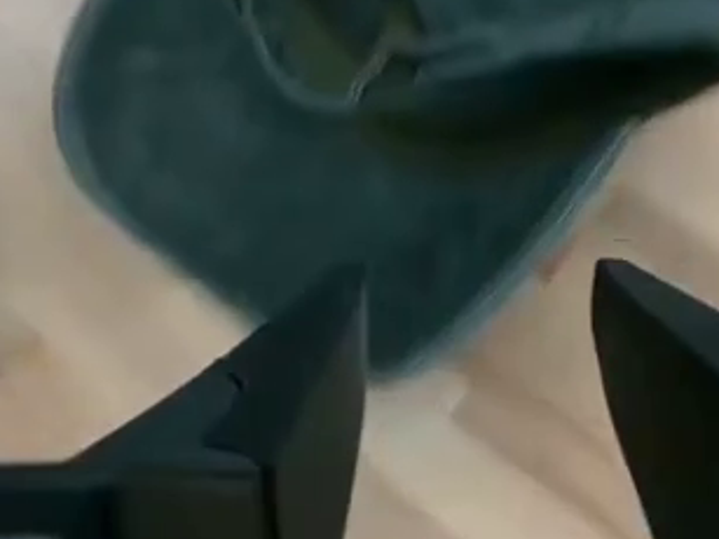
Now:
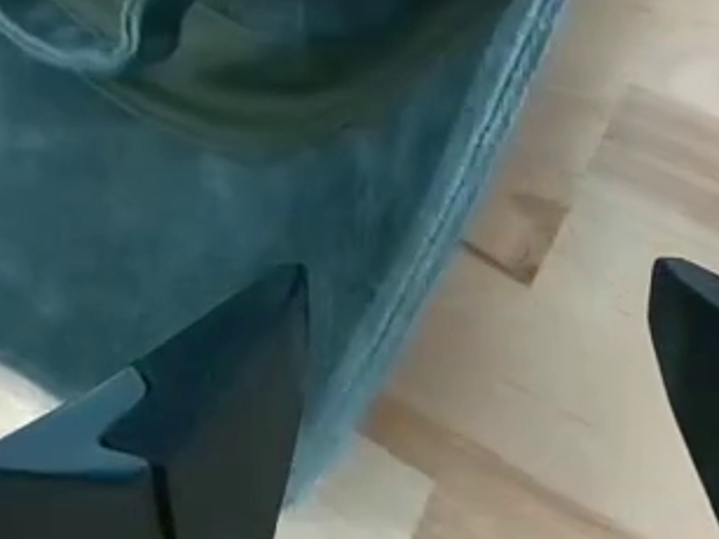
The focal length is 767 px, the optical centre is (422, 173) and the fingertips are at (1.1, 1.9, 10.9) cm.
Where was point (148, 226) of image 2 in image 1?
[321, 205]
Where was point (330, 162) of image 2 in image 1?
[457, 189]
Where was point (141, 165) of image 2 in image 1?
[328, 165]
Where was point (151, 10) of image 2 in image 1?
[368, 85]
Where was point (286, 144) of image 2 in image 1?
[429, 172]
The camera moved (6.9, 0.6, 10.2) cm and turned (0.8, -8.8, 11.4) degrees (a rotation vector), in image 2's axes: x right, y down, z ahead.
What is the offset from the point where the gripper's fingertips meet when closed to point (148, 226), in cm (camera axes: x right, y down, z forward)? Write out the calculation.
Match in image 1: (321, 205)
Lens distortion: small
With the camera's turn undone = (321, 205) rotated by (-0.8, 8.8, -11.4) degrees = (448, 223)
Shift in x = 448 - 148 = 300 px
Pixels from centre = 448 - 422 = 26 px
Depth = (focal length * move right - pixels from centre * move ahead) / shift = (767 * 6.9 - 26 * 10.2) / 300 = (5292.3 - 265.2) / 300 = 5027.1 / 300 = 16.8 cm
Right of the camera = (x - centre x) * depth / focal length = (148 - 422) * 16.8 / 767 = -6.0 cm
Down from the camera = (y - centre y) * depth / focal length = (226 - 173) * 16.8 / 767 = 1.2 cm
Offset = (right, down, depth) - fingertips = (-6.0, 1.2, 16.8) - (1.1, 1.9, 10.9) = (-7.1, -0.7, 5.9) cm
Between the fingers? no
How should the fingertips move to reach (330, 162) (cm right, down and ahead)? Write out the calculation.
Match in image 1: (457, 189)
Lens distortion: small
With the camera's turn undone = (457, 189) rotated by (-0.8, 8.8, -11.4) degrees = (580, 181)
Shift in x = 580 - 330 = 250 px
Pixels from centre = 580 - 422 = 158 px
Depth = (focal length * move right - pixels from centre * move ahead) / shift = (767 * 6.9 - 158 * 10.2) / 250 = (5292.3 - 1611.6) / 250 = 3680.7 / 250 = 14.7 cm
Right of the camera = (x - centre x) * depth / focal length = (330 - 422) * 14.7 / 767 = -1.8 cm
Down from the camera = (y - centre y) * depth / focal length = (162 - 173) * 14.7 / 767 = -0.2 cm
Offset = (right, down, depth) - fingertips = (-1.8, -0.2, 14.7) - (1.1, 1.9, 10.9) = (-2.9, -2.1, 3.8) cm
Between the fingers? no
